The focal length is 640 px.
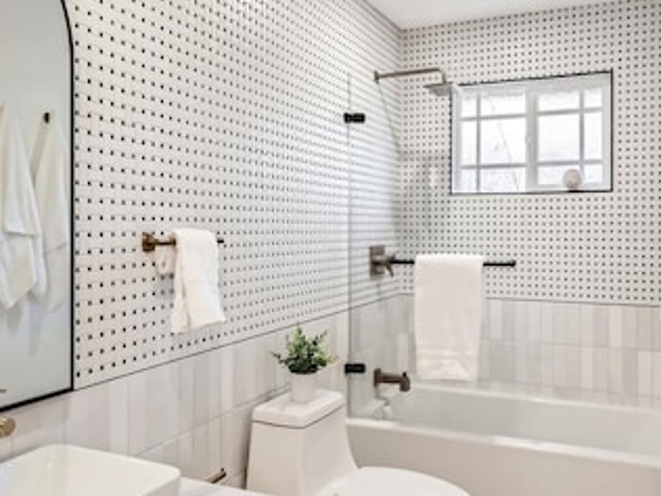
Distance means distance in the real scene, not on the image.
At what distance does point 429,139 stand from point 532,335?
1272mm

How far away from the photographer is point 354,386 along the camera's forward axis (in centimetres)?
307

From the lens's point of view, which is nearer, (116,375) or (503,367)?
(116,375)

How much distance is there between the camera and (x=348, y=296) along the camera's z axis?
121 inches

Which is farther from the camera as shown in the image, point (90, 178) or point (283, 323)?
point (283, 323)

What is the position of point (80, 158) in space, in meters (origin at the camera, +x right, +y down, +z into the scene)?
(-0.62, -0.23, 1.64)

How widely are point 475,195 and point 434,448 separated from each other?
1.48 meters

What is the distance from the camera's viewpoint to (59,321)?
5.16 ft

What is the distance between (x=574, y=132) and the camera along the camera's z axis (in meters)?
3.52

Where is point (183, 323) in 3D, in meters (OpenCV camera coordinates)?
(-0.42, 0.21, 1.86)

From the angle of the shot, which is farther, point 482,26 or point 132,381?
point 482,26

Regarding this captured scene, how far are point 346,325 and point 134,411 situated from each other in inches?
54.1

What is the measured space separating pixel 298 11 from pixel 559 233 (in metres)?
1.84

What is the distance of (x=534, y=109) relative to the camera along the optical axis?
3.63 m

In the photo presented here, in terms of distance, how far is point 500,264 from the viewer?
3.01m

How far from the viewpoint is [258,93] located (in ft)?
7.81

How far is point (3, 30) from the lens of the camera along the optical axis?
1.46 metres

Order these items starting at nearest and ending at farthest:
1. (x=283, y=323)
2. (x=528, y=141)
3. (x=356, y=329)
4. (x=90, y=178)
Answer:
(x=90, y=178) → (x=283, y=323) → (x=356, y=329) → (x=528, y=141)

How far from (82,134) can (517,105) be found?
271 cm

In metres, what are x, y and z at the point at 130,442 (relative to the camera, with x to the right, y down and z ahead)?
(-0.54, 0.53, 1.80)

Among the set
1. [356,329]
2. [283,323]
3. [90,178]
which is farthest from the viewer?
[356,329]

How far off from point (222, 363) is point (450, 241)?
192 centimetres

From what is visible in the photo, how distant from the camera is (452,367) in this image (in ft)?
9.79
